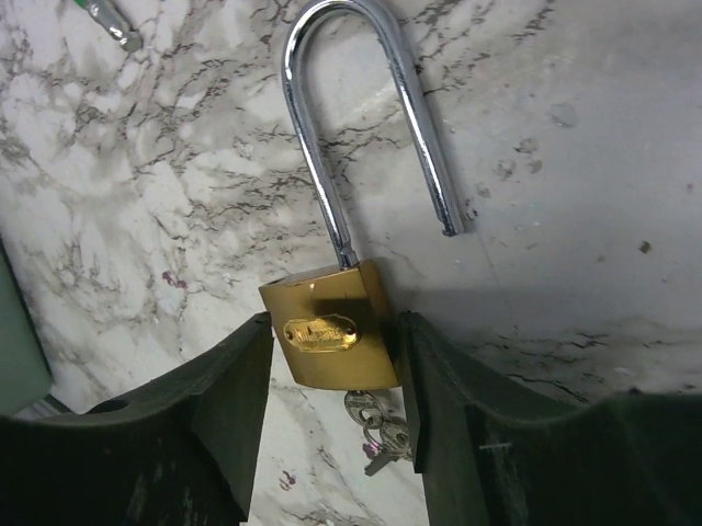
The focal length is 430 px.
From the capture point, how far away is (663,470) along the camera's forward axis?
0.098 ft

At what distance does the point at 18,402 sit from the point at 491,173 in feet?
1.94

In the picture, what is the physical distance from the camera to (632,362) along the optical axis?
0.11m

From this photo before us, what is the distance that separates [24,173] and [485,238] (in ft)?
1.24

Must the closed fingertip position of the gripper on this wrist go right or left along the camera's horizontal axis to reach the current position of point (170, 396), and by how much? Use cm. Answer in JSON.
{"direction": "left", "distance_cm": 2.7}

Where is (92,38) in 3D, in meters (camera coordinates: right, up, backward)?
(-0.133, 0.116, -0.216)

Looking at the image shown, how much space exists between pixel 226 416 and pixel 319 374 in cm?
7.4

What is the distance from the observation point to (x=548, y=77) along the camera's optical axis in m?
0.10

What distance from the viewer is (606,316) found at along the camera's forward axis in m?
0.11

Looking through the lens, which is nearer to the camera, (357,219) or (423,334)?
(423,334)

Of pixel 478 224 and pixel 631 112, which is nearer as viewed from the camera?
pixel 631 112

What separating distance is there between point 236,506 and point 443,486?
0.169 ft

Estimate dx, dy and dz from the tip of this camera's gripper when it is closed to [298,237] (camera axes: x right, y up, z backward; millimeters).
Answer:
(-16, 31, -24)

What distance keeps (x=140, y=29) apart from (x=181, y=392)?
181 millimetres

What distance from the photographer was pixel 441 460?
0.08 metres

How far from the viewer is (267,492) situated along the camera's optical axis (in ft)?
0.88

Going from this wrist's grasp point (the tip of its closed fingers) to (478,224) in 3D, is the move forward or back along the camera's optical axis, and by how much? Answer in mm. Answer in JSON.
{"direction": "back", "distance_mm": 24}

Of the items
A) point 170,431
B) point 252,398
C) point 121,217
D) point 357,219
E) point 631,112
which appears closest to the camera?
point 170,431

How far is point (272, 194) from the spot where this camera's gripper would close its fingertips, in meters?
0.06

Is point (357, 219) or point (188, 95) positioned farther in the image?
point (188, 95)

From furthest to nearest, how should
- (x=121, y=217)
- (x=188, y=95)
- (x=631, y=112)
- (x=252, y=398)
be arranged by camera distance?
(x=121, y=217), (x=188, y=95), (x=252, y=398), (x=631, y=112)

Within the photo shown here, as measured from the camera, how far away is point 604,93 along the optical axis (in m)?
0.10

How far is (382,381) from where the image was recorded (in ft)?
0.50

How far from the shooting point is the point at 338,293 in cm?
14.9

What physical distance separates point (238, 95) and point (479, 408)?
0.15 meters

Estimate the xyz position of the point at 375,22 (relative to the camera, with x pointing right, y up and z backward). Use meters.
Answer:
(0.006, 0.070, -0.122)

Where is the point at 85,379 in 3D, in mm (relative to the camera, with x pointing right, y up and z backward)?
(-278, -117, -439)
